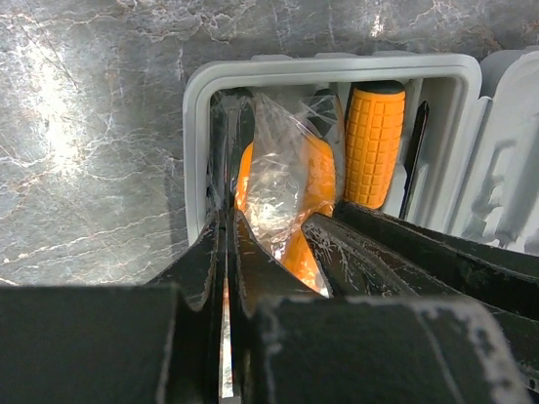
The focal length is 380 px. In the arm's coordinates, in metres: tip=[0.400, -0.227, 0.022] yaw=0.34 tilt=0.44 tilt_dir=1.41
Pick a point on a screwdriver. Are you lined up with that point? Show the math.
Screwdriver: at (377, 101)
Going straight down, the gripper lands at: (222, 209)
Error right in the picture ≈ 0.061 m
Error up in the picture ≈ 0.042 m
Picture right, in the arm's axes = (cos(yaw), sin(yaw)) = (cos(0.34), sin(0.34)) = (0.943, 0.333)
Picture up, in the arm's axes = (-sin(yaw), cos(yaw)) = (-0.333, 0.943)
Move = error right · picture right + error up · picture up = 0.061 · (0.943, 0.333) + 0.042 · (-0.333, 0.943) = (0.044, 0.060) m
New position = tip + move = (0.400, -0.227) + (0.044, 0.060) = (0.444, -0.167) m
Distance to move = √(0.044² + 0.060²) = 0.074 m
Lined up (within 0.02 m)? 0.074 ≥ 0.02, so no
